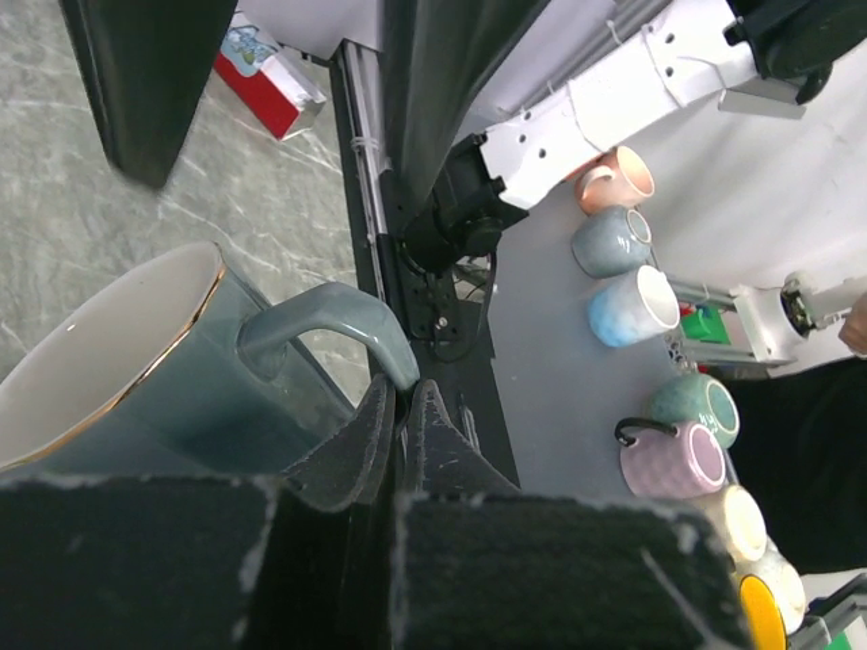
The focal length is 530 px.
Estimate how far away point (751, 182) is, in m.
1.362
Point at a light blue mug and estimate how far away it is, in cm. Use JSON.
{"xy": [696, 396], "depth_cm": 65.0}
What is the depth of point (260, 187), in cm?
48.9
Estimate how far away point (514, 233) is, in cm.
69.5
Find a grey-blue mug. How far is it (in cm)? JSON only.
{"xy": [612, 243], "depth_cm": 71.6}
